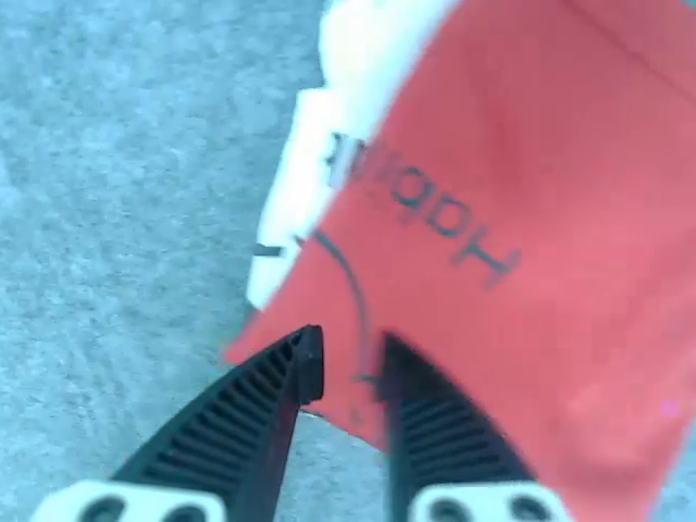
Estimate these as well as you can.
- Guess how far the spot at pixel (234, 401) is from the lens. I need it in cm. Use a full sentence.
- The spot at pixel (234, 401) is at a depth of 10.2 centimetres.
- How far back from the lens is the spot at pixel (333, 120) (cm)? Use a full sentence.
- The picture puts the spot at pixel (333, 120) at a depth of 17.9 centimetres.
- Looking at this photo, what's the depth of the spot at pixel (156, 45) (cm)? Use a full sentence.
- The spot at pixel (156, 45) appears at a camera distance of 18.6 centimetres.
- Looking at this photo, is the spot at pixel (277, 184) farther from the camera than the spot at pixel (339, 298)? Reply YES or NO.
- YES.
